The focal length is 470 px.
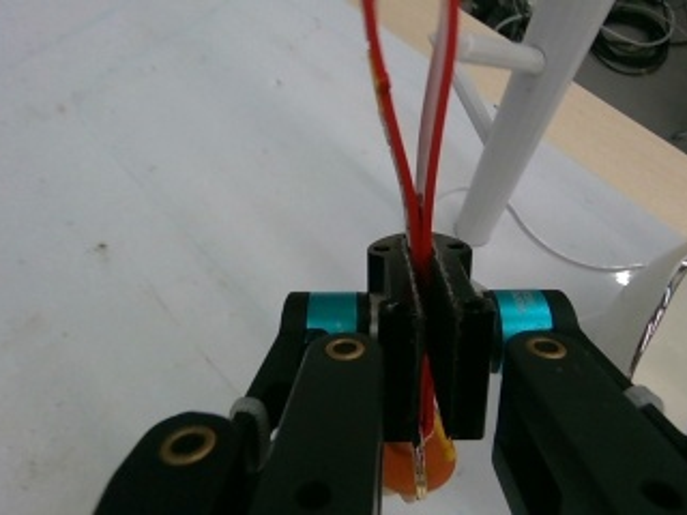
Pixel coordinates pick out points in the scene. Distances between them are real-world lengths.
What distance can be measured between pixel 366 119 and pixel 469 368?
9.91 inches

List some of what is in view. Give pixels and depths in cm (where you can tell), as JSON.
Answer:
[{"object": "strap", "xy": [396, 144]}, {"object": "white peg stand", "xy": [529, 119], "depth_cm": 16.5}]

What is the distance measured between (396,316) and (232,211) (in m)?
0.214

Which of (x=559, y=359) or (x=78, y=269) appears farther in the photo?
(x=78, y=269)

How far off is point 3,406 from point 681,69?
1.590 meters

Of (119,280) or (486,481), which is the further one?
(119,280)

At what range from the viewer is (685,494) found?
4.4cm

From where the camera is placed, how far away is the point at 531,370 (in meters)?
0.064

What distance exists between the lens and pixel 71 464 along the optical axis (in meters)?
0.221

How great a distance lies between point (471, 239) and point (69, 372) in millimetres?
217

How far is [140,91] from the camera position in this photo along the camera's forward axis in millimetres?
323

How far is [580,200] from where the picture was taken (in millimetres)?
275

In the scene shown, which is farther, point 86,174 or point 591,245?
point 86,174

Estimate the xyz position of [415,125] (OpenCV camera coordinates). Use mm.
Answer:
(47, -86, 302)

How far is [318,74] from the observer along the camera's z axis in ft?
1.064

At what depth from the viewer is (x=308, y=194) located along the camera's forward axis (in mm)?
283

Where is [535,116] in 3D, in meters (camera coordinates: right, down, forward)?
(0.069, -0.050, 0.164)

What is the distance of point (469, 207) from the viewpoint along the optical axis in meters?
0.230
